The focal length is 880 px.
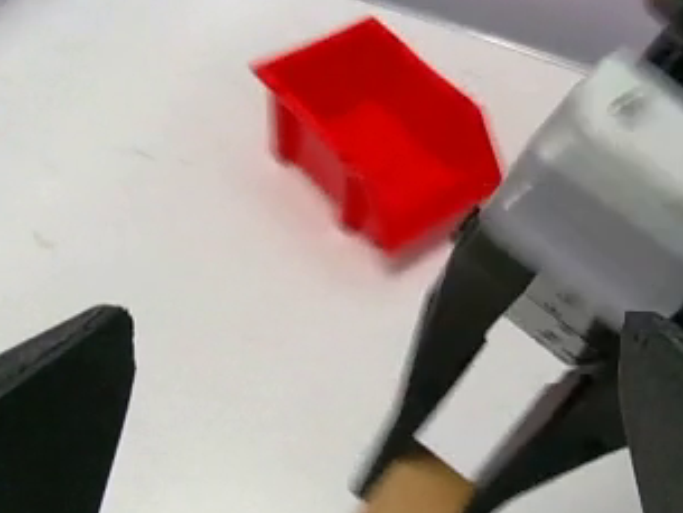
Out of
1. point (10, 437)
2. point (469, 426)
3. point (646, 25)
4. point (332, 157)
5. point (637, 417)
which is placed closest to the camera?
point (10, 437)

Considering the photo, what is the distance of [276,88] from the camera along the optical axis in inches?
27.01

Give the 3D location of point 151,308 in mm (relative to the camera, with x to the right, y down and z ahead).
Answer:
(-137, 37, 650)

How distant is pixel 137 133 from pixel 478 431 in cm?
38.6

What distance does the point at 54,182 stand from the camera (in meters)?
0.72

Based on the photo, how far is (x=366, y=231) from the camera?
687 mm

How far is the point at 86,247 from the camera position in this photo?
68.4cm

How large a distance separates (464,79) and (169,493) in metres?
0.45

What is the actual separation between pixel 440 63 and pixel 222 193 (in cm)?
25.2

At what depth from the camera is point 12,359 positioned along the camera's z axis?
0.394 ft

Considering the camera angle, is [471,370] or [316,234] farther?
[316,234]

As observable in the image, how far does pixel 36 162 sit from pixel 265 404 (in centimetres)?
30.0

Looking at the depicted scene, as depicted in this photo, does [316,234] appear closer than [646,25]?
Yes

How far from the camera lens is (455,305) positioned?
248 mm

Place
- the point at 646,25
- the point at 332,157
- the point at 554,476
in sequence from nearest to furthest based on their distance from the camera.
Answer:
1. the point at 554,476
2. the point at 332,157
3. the point at 646,25

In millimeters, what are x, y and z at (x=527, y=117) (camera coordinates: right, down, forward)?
(167, -124, 776)

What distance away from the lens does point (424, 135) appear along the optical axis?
2.443 ft

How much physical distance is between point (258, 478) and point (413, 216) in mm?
225

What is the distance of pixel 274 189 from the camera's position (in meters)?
0.72

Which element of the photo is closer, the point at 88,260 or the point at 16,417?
the point at 16,417

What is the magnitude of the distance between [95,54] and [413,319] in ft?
1.33

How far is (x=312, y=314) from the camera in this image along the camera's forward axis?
0.65m

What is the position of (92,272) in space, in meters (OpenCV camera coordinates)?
(-0.184, 0.011, 0.670)
